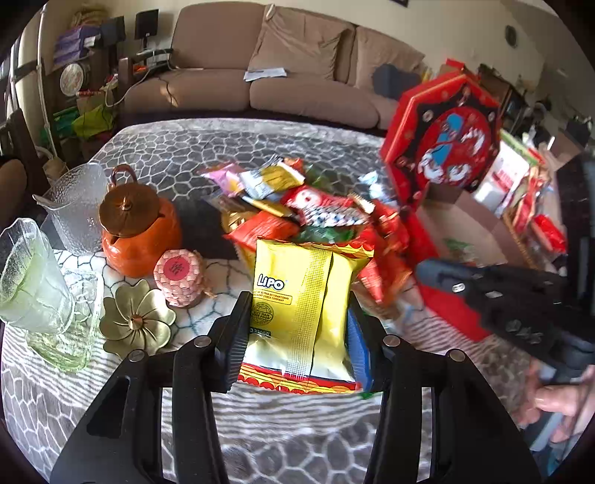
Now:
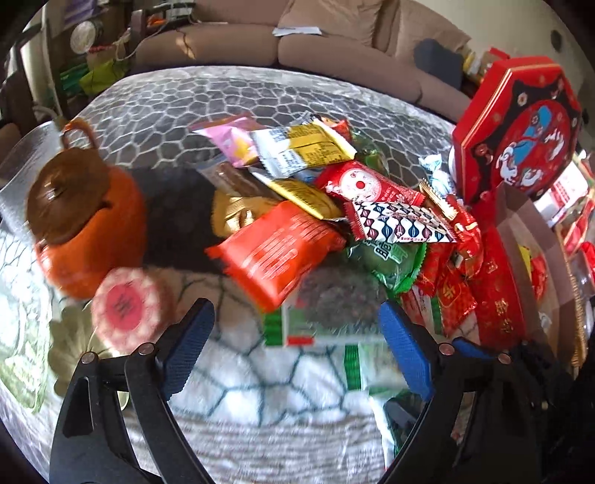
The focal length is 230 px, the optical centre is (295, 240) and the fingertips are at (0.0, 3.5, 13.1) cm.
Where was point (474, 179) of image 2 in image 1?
[404, 184]
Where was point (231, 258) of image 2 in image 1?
[236, 238]
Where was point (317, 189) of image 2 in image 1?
[281, 204]
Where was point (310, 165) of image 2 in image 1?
[276, 190]
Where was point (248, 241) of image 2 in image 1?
[245, 229]
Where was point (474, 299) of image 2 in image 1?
[408, 265]
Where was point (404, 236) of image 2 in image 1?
[330, 222]
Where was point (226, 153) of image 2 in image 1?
[223, 189]
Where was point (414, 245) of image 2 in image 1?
[344, 229]
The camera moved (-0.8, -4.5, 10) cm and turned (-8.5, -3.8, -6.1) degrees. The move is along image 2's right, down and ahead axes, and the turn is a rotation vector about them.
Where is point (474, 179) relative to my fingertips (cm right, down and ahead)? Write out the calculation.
In image 1: (404, 184)
Lens distortion: too large to triangulate
Depth by eye: about 20.9 cm
Right of the camera: about 21.7 cm
Down from the camera: about -7.3 cm
Offset = (right, down, depth) - fingertips = (21.7, -7.3, 20.9) - (0.0, 3.5, 13.1) = (21.7, -10.8, 7.8) cm
Would the fingertips close on that exact spot? no
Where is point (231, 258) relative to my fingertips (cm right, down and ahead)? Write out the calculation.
In image 1: (236, 238)
Lens distortion: small
With the camera's turn undone = (236, 238) rotated by (8.5, 3.8, 6.1) degrees = (254, 198)
Shift in y = 198 - 258 = -60 px
Pixels from centre = 198 - 240 = -42 px
Depth = (focal length * move down - pixels from centre * move ahead) / shift = (230 * (-4.5) - (-42) * 10) / (-60) = (-1035 - (-420)) / (-60) = -615 / (-60) = 10.2 cm
Right of the camera: about -3.0 cm
Down from the camera: about 0.9 cm
Offset = (right, down, depth) - fingertips = (-3.0, 0.9, 10.2) - (0.0, 3.5, 13.1) = (-3.0, -2.6, -2.9) cm
Would the fingertips close on that exact spot? no
